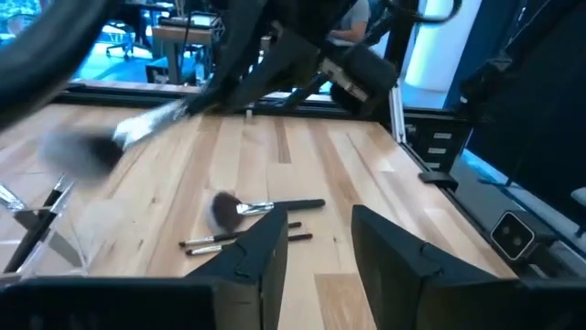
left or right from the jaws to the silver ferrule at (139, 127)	left
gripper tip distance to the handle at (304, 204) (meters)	0.293
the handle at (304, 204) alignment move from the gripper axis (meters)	0.002 to the right, 0.128 down
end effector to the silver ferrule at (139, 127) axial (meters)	0.084
